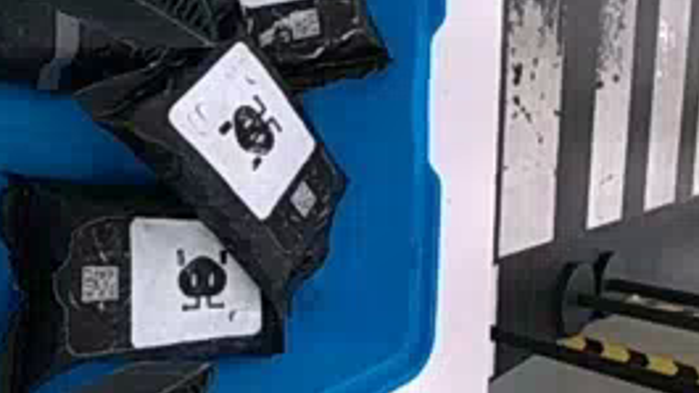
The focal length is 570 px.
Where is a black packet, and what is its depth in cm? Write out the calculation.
Pixel: (138, 291)
Edges: (21, 293), (271, 303)
Size in the image = sqrt((271 - 21)^2 + (303 - 293)^2) = 250 px
Actual size: about 10.9 cm
Depth = focal length * actual size / size in the image = 570 * 10.9 / 250 = 24.9 cm
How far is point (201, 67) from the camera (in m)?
0.24
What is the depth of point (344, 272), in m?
0.35
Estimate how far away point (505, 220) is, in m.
2.00
